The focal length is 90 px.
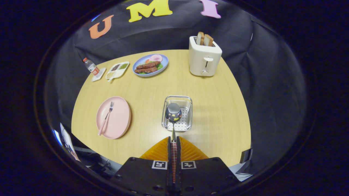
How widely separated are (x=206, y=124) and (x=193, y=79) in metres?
0.237

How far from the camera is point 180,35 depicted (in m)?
0.493

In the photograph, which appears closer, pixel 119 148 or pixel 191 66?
pixel 119 148

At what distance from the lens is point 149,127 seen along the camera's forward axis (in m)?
0.298

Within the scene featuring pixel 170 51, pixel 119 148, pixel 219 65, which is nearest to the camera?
pixel 119 148

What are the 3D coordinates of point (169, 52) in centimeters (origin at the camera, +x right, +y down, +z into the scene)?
(-5.0, -37.2, 52.6)

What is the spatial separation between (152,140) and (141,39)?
0.781 metres

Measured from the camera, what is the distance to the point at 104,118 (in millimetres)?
294

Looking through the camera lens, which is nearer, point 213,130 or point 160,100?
point 213,130

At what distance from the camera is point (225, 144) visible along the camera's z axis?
0.248m

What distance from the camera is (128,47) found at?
54.0 centimetres

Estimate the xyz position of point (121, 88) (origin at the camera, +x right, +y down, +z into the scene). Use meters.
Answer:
(-0.287, -0.066, 0.386)

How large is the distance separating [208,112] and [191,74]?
22.7 centimetres

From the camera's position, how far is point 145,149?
0.255m

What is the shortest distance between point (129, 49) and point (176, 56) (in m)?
0.458

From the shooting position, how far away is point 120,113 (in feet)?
1.025

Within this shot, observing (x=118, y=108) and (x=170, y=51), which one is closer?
(x=118, y=108)

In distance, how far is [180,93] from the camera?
1.191 feet

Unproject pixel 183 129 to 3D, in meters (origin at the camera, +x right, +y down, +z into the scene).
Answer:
(0.024, 0.114, 0.284)

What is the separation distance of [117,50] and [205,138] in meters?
0.975

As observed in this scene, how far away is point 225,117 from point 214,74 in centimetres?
25.7

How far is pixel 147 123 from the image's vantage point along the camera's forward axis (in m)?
0.306

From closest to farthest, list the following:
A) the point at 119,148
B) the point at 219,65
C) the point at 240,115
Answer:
the point at 119,148 < the point at 240,115 < the point at 219,65
